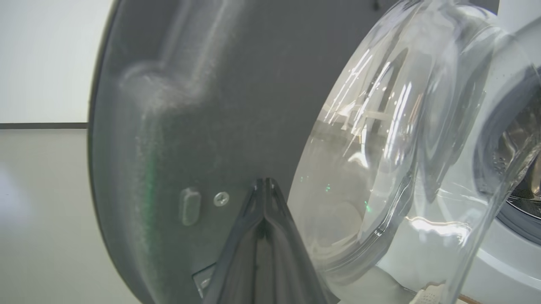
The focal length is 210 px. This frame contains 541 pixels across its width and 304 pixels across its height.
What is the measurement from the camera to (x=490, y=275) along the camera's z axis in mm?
367

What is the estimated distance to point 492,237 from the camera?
0.36 m

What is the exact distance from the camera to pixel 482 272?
14.74 inches
